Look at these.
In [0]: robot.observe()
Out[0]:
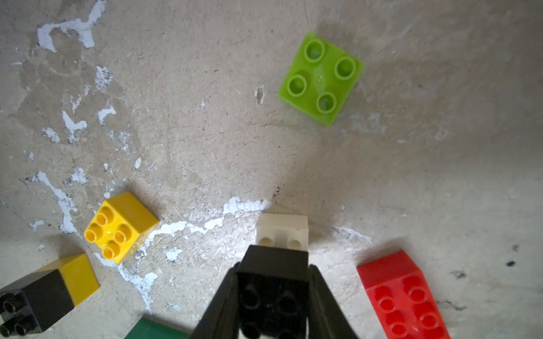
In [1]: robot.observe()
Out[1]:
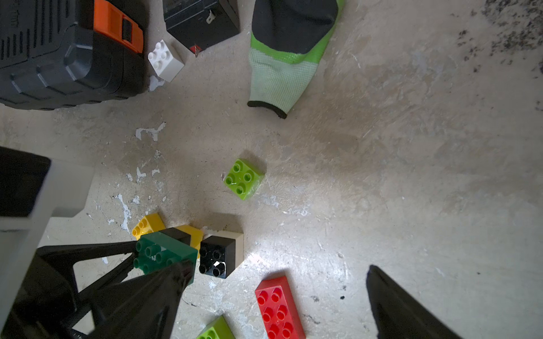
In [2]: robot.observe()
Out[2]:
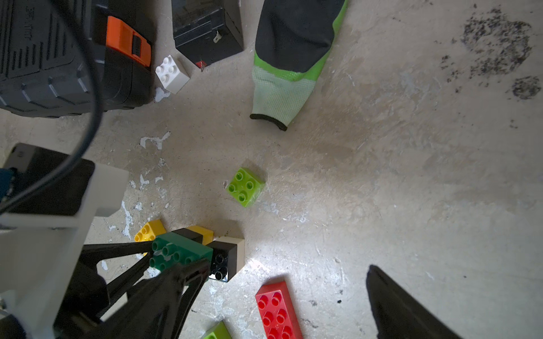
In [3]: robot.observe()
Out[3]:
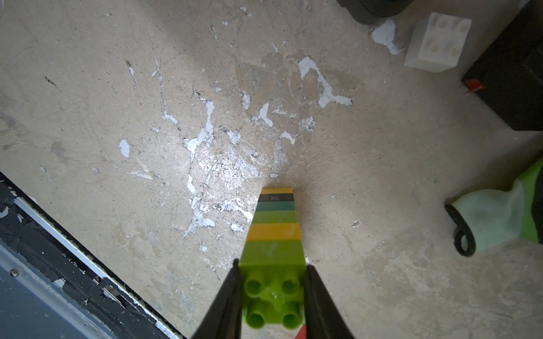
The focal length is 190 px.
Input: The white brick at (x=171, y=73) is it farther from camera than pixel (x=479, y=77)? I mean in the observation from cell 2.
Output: yes
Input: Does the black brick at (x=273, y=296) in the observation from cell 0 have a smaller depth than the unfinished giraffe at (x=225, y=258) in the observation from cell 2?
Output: yes
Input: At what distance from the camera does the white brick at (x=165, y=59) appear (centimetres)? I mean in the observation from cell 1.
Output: 24.4 cm
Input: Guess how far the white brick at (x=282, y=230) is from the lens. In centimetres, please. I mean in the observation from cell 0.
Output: 11.1 cm
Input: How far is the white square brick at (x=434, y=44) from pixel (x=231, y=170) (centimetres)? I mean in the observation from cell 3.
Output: 19.9 cm
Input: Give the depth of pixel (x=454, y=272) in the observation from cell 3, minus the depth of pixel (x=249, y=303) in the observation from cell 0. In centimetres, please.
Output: 12.8 cm
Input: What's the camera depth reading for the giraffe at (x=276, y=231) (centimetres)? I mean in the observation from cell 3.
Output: 11.3 cm
